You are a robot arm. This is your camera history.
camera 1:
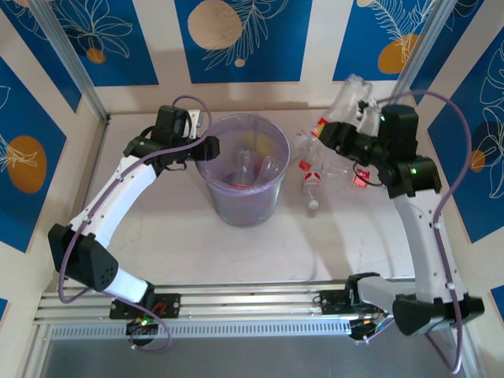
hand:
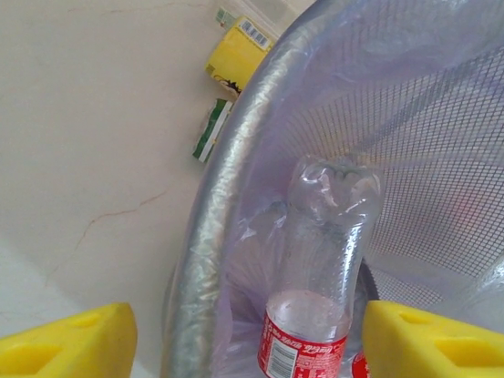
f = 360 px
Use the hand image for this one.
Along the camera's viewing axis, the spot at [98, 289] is 0.301 m out.
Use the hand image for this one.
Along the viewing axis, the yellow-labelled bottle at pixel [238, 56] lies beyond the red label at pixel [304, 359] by 0.091 m.
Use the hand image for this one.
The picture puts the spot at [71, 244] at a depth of 0.304 m.
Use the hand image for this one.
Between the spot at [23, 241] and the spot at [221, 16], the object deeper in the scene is the spot at [221, 16].
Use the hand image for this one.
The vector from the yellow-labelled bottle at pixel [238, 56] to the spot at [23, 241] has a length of 0.247 m.
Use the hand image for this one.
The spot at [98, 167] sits 0.329 m from the camera.
